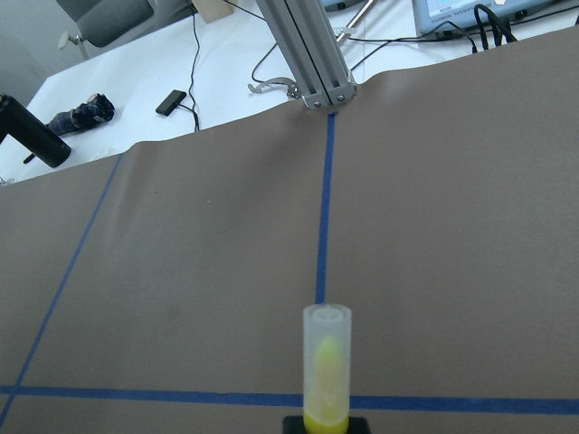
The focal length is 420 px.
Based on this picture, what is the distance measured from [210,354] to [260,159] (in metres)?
0.264

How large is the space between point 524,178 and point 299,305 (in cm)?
24.3

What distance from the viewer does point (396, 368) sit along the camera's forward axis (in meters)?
0.342

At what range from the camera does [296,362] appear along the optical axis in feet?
1.252

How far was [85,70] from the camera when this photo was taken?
1.359 metres

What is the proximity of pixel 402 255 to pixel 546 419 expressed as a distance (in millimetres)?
167

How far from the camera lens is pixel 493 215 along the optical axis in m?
0.380

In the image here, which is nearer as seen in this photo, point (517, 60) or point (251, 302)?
point (251, 302)

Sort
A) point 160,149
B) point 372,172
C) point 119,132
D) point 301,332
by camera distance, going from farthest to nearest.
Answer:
point 119,132, point 160,149, point 372,172, point 301,332

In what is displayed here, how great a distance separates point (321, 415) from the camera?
13.7cm

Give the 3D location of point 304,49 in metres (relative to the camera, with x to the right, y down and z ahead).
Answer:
(0.018, -0.200, 0.502)

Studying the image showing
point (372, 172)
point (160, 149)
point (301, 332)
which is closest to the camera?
point (301, 332)

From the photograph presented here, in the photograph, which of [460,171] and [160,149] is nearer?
[460,171]

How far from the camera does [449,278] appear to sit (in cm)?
36.5

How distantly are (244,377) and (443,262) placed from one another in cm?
21.3

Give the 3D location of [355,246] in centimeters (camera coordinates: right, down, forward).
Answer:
(6.7, 3.1, 42.5)

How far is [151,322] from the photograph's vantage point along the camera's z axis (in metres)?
0.485

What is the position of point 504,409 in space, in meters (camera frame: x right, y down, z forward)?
(0.152, 0.138, 0.295)

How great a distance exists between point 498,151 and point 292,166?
236 millimetres

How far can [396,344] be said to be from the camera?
0.353m

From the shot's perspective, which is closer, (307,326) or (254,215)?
(307,326)

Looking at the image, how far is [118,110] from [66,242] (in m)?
0.539

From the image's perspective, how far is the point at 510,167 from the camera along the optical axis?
0.401m
